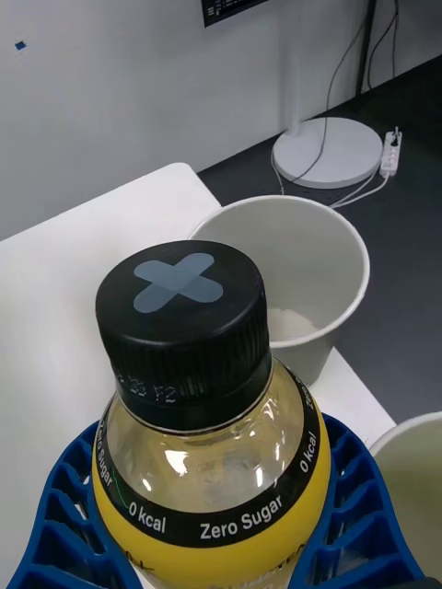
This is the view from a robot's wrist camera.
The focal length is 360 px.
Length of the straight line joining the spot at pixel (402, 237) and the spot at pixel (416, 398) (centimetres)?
73.7 centimetres
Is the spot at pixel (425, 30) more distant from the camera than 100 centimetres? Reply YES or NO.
YES
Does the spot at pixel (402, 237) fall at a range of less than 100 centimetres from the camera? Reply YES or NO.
NO
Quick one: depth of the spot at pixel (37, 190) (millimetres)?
1689 millimetres
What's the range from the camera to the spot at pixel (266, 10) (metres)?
1.612 metres
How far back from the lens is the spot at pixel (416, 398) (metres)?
1.217 metres
